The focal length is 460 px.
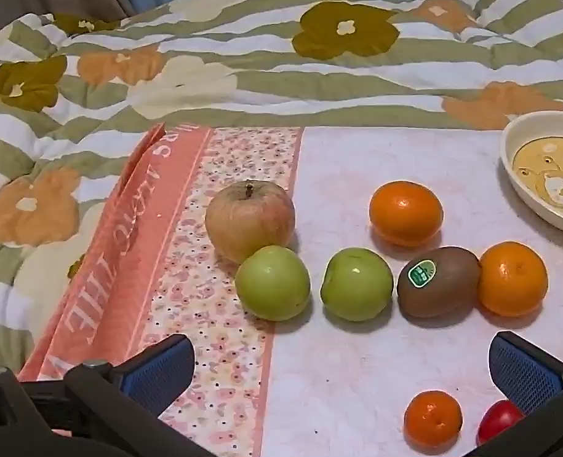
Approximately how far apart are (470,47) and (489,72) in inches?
3.27

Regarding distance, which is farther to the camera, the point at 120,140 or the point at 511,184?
the point at 120,140

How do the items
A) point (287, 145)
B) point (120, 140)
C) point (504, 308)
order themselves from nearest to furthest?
1. point (504, 308)
2. point (287, 145)
3. point (120, 140)

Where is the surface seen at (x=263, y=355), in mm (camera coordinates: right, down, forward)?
(-14, 93, 330)

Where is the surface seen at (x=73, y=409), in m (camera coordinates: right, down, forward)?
(-0.047, 0.039, 0.088)

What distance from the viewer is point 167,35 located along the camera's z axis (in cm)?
121.3

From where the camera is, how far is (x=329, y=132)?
513mm

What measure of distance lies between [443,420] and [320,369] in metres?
0.100

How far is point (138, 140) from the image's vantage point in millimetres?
906

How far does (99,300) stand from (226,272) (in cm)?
11.0

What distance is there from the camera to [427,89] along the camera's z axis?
34.88 inches

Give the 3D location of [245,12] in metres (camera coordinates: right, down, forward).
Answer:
(-0.113, -0.599, 1.179)

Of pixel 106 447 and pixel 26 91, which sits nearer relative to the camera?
pixel 106 447

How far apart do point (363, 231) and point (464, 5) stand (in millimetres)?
1138

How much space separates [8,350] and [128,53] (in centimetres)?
79.8

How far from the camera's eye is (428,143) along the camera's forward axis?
0.481m

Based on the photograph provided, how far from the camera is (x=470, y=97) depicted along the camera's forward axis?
85.4 cm

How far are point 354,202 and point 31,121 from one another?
2.767ft

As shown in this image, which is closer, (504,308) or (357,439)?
(357,439)

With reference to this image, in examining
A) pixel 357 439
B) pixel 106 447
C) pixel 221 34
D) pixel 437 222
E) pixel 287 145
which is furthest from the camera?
pixel 221 34

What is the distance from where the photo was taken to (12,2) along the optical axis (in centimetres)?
129.4

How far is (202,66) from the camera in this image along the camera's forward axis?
102.1 cm

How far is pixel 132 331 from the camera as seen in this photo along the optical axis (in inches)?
14.04
